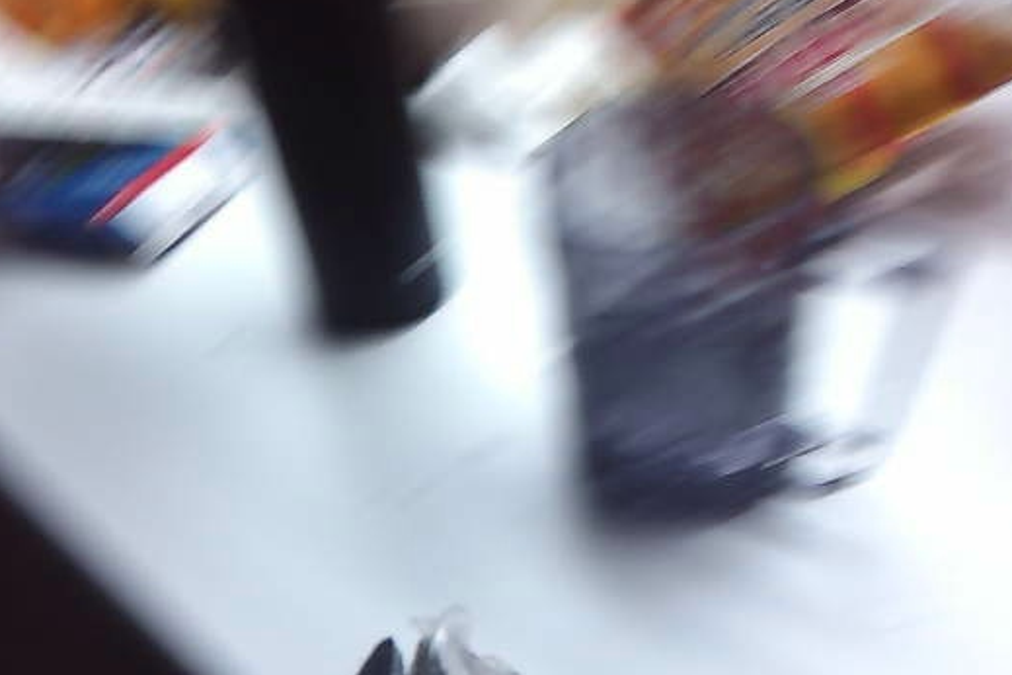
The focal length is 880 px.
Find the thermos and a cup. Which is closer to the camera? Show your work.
Thermos: pixel (324, 86), depth: about 29.6 cm
Cup: pixel (693, 301), depth: about 21.1 cm
Depths: 21.1 < 29.6
Closer: cup
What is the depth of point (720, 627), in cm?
23.0
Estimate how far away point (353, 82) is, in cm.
29.9
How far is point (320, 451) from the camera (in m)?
0.307
